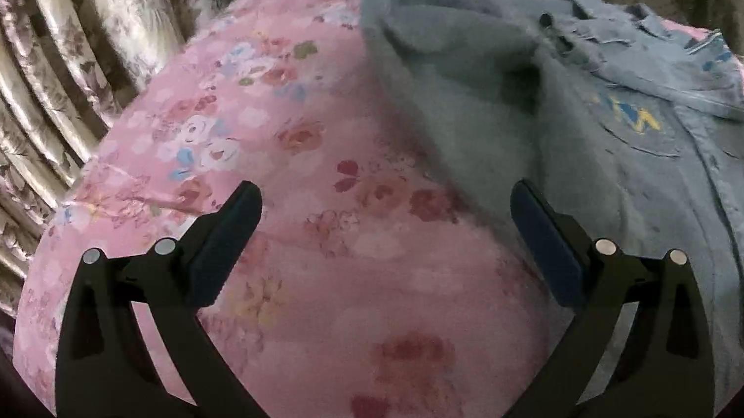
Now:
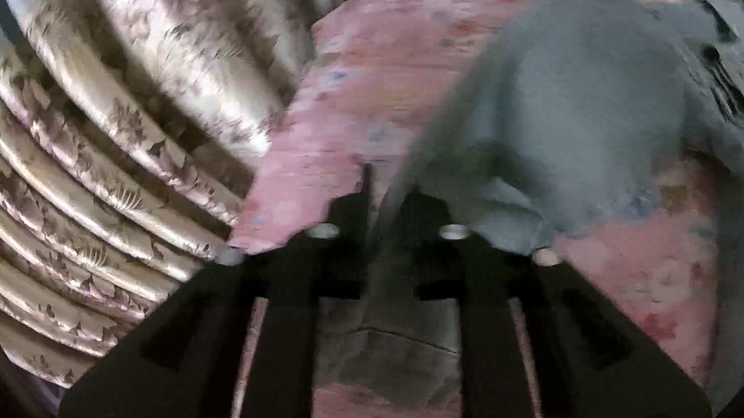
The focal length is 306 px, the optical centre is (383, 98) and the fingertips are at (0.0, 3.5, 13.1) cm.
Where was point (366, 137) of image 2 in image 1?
[230, 52]
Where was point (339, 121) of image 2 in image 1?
[217, 45]
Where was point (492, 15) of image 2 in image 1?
out of view
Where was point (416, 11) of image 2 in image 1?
out of view
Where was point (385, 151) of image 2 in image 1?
[239, 59]
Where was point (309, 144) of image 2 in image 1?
[192, 57]
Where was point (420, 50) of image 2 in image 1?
[289, 8]
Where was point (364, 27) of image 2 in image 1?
out of view
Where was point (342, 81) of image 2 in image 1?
[229, 24]
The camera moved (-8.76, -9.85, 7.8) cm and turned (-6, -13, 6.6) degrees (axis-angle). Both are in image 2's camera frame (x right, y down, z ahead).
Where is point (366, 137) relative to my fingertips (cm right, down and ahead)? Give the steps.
Same point in image 1: (230, 52)
Lens distortion: large, but it has little effect on this depth
Without the rotation = (230, 52) rotated by (6, 13, -6.6) degrees = (302, 37)
Disparity in y = 37 - 137 = -100 px
Pixels from centre = 37 - 98 = -61 px
Depth = (focal length × move down - pixels from centre × move ahead) / disparity = (306 × (-9.85) - (-61) × 7.8) / (-100) = (-3014.1 - (-475.8)) / (-100) = -2538.3 / (-100) = 25.4 cm
Right of the camera = (x - centre x) × depth / focal length = (366 - 383) × 25.4 / 306 = -1.4 cm
Down from the camera = (y - centre y) × depth / focal length = (137 - 98) × 25.4 / 306 = 3.2 cm
From the fingertips = (right, down, depth) - fingertips = (-1.4, 3.2, 25.4) - (0.0, 3.5, 13.1) = (-1.4, -0.3, 12.3) cm
If I closed now, would that point be between the fingertips? no
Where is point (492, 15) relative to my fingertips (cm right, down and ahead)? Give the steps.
Same point in image 1: out of view, so can't triangulate
Depth ≈ 31.3 cm
Right of the camera ≈ 12.0 cm
Down from the camera ≈ -9.2 cm
From the fingertips = (right, down, depth) - fingertips = (12.0, -9.2, 31.3) - (0.0, 3.5, 13.1) = (12.0, -12.7, 18.2) cm
If I closed now, would that point be between the fingertips? no
